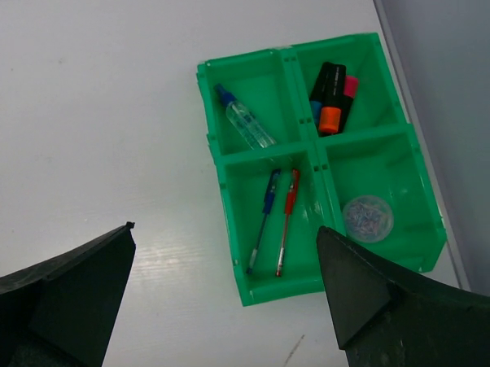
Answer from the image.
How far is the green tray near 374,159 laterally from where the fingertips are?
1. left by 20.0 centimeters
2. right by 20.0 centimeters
2
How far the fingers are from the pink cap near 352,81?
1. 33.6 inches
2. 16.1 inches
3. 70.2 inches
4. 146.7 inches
2
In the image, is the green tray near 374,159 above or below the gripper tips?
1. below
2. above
2
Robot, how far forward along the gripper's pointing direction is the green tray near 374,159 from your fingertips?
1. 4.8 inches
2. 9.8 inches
2
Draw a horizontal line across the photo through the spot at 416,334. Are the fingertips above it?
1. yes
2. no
1
